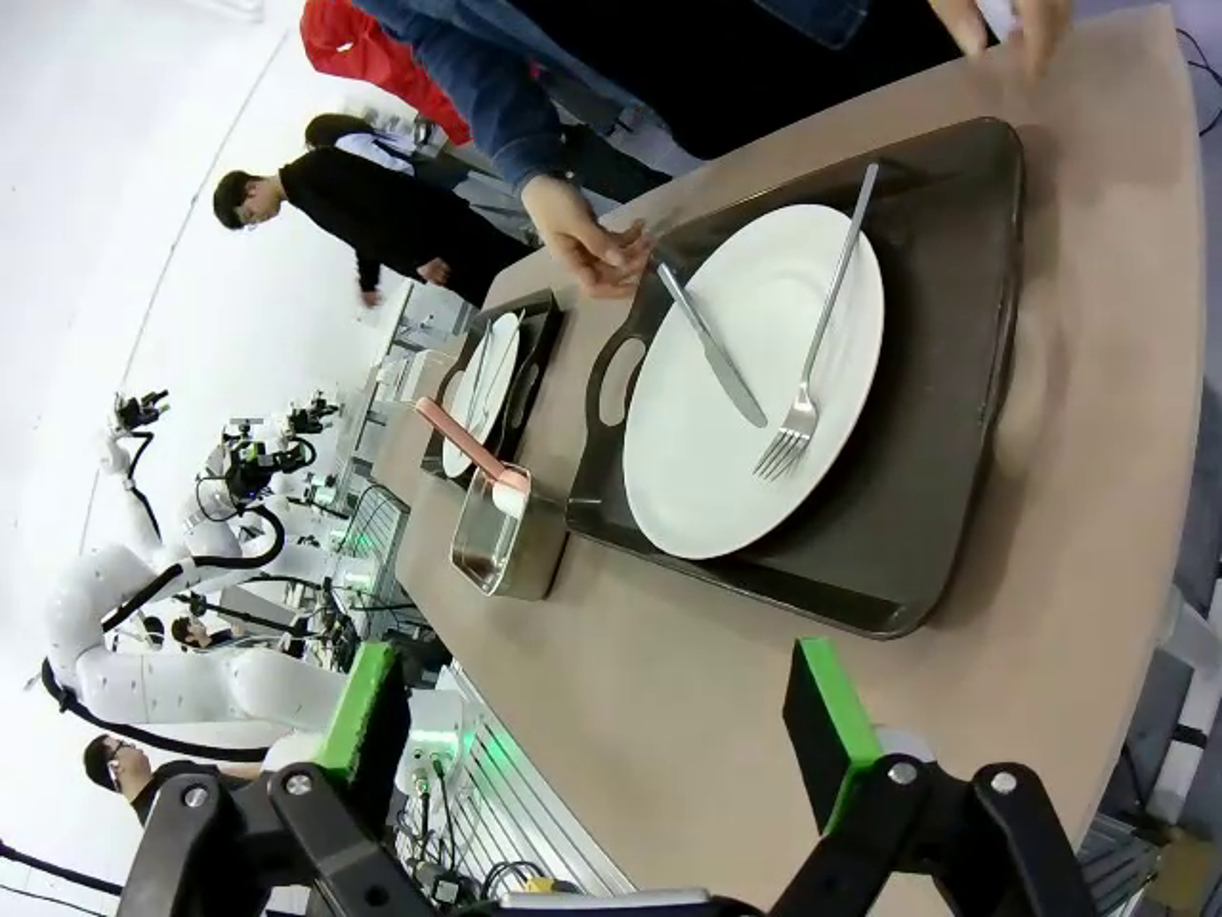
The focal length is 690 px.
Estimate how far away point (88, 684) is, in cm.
78.3
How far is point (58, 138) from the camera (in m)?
3.181
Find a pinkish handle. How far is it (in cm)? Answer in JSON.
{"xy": [426, 405], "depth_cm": 64.0}
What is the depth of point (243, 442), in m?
1.185
